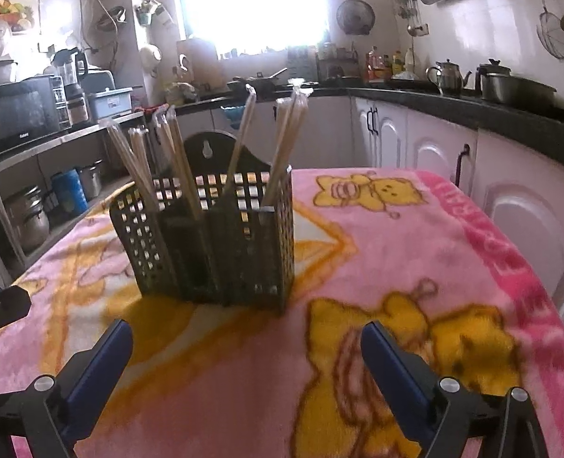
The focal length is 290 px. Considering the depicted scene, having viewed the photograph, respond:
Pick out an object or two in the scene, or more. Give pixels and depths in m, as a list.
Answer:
- microwave (20,114): 0.654 m

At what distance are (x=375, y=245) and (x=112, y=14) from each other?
219.6cm

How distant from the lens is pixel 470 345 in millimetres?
193

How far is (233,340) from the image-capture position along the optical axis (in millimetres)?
239

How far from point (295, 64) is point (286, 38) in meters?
0.248

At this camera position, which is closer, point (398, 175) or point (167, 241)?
point (167, 241)

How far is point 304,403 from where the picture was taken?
179 mm

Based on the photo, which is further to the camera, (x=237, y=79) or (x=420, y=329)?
(x=237, y=79)

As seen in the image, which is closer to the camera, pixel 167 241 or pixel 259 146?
pixel 167 241

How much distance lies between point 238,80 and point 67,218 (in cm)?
123.5

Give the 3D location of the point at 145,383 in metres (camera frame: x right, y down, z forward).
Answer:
(-0.111, 0.129, 0.195)

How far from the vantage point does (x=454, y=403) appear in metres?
0.057

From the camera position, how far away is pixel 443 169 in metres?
0.626

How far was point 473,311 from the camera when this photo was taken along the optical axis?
231mm

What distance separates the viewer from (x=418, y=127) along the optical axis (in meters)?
0.736

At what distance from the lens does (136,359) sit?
0.715 ft

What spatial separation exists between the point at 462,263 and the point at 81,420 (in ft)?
1.211

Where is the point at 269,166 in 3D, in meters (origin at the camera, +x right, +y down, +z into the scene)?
(-0.011, -0.062, 0.278)
